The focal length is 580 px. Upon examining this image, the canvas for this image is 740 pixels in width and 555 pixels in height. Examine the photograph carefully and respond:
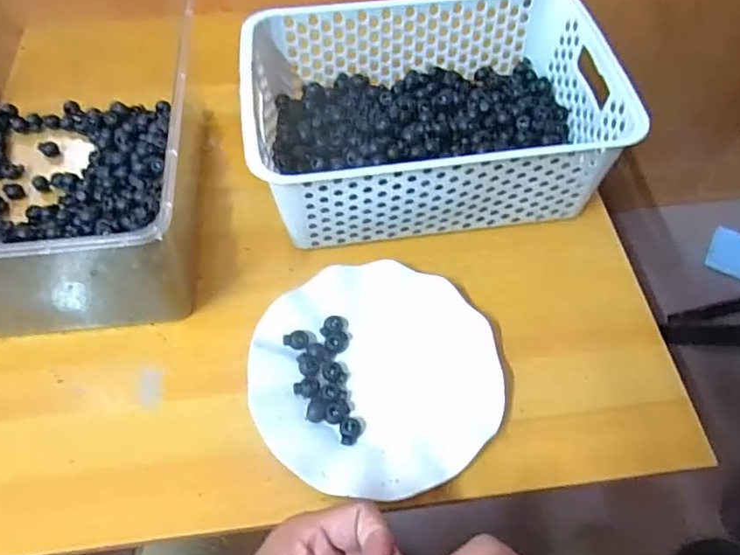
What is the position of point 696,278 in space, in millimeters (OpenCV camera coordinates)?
(622, 2, 1108)

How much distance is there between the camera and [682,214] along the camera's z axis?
1117mm

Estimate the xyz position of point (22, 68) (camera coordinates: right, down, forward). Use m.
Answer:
(-0.391, -0.235, 0.651)

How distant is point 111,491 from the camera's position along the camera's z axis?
41.4 cm

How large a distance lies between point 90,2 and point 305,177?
417 mm

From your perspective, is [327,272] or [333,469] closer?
[333,469]

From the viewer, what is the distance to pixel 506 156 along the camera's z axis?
43.9 cm

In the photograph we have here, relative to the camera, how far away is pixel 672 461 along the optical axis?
1.351 ft

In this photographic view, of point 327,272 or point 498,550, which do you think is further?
point 327,272

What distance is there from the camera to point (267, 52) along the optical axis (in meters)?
0.536

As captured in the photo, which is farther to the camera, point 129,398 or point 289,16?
point 289,16

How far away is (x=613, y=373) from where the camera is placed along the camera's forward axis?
453 millimetres

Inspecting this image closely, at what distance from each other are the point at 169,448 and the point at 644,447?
345mm

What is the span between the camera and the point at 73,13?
64.8 cm

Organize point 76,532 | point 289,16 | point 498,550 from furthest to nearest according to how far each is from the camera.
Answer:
1. point 289,16
2. point 76,532
3. point 498,550

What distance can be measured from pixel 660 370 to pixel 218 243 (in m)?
0.384

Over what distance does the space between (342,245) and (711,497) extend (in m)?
0.737

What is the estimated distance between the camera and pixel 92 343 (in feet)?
1.530

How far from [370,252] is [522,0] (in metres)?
0.277

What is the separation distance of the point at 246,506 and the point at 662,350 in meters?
0.337

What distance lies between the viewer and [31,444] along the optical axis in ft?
1.377

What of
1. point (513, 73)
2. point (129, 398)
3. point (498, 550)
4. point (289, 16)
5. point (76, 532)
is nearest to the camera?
point (498, 550)

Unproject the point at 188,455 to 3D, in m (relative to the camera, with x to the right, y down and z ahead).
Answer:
(-0.133, 0.130, 0.426)
